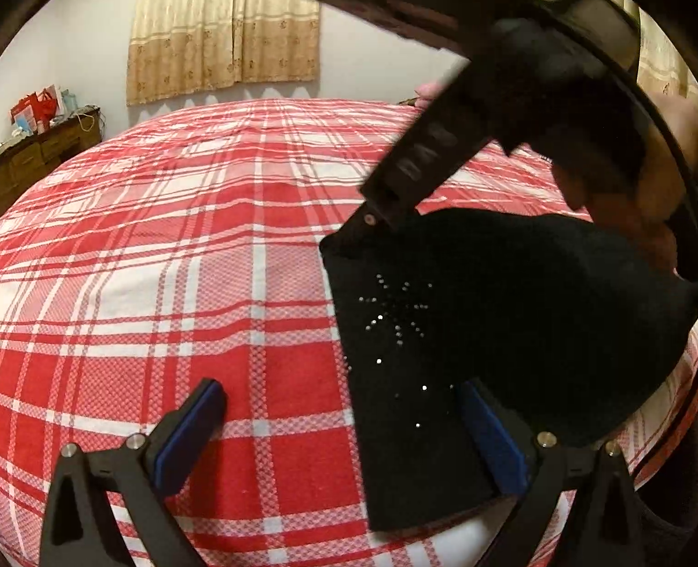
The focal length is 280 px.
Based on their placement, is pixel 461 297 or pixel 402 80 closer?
pixel 461 297

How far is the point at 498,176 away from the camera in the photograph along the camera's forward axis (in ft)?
1.231

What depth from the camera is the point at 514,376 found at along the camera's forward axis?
103 millimetres

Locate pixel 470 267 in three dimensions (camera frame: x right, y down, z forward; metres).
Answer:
(0.064, -0.009, 0.137)

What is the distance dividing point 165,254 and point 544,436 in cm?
21.1

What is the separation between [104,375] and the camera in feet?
0.298

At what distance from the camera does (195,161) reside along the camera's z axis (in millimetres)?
290

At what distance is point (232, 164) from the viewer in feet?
0.904

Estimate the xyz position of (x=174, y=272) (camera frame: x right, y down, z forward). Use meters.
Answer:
(-0.100, -0.008, 0.140)

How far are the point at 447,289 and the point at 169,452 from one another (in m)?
0.131

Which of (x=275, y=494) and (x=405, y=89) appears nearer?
(x=275, y=494)

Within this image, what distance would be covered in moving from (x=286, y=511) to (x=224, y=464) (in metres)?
0.030

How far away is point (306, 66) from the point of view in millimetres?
1611

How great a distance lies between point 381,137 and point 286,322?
42.2cm

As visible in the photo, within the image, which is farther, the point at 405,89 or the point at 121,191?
the point at 405,89

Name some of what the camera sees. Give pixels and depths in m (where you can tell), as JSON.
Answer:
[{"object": "red plaid bed", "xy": [165, 263], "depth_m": 0.145}, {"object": "wooden dresser", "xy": [32, 158]}, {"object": "curtained window", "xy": [220, 39]}]

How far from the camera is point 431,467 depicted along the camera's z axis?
0.078m

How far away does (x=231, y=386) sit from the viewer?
0.339 ft
